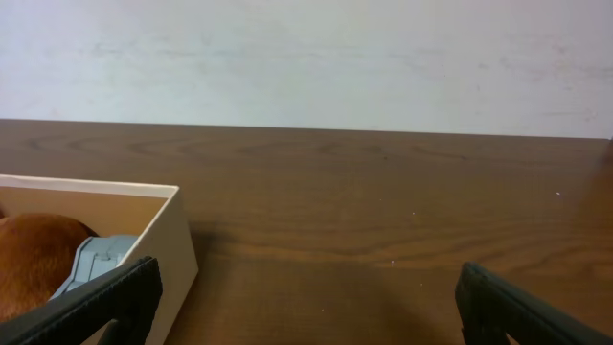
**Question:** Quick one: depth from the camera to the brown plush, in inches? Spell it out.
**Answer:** Nine inches.

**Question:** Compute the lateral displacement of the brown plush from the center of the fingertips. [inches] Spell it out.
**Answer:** Eight inches left.

